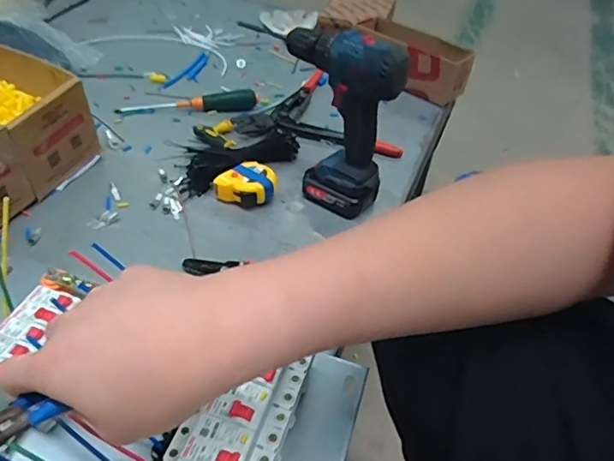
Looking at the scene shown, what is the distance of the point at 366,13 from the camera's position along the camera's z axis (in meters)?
1.203

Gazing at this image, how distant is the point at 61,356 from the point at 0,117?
575mm

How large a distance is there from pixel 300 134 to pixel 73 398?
63.7 cm

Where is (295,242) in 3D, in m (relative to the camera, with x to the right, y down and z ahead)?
(-0.015, 0.016, 0.653)

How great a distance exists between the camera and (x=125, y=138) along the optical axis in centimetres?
80.8

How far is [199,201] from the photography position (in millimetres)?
701

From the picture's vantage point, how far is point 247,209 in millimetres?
689

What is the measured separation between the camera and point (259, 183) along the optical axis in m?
0.682

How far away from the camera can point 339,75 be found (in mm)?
620

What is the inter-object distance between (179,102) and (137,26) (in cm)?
38.2

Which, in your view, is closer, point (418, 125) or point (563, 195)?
point (563, 195)

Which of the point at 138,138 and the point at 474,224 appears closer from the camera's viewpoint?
the point at 474,224

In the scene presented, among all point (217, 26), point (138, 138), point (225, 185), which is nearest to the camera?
point (225, 185)

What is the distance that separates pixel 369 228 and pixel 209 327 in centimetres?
11.0

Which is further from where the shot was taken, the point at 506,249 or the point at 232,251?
the point at 232,251

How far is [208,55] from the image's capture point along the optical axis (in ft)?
3.541

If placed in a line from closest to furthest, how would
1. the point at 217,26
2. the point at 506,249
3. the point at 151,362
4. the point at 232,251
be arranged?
the point at 151,362, the point at 506,249, the point at 232,251, the point at 217,26

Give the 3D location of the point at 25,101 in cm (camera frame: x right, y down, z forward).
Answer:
(-40.8, -18.7, 74.7)

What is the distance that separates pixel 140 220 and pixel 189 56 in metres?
0.569

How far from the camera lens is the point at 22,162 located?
0.625 metres

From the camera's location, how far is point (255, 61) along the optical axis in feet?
3.552

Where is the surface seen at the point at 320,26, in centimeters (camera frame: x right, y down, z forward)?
(3.1, -46.0, 116.1)

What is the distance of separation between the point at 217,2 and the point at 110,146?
2.332 ft
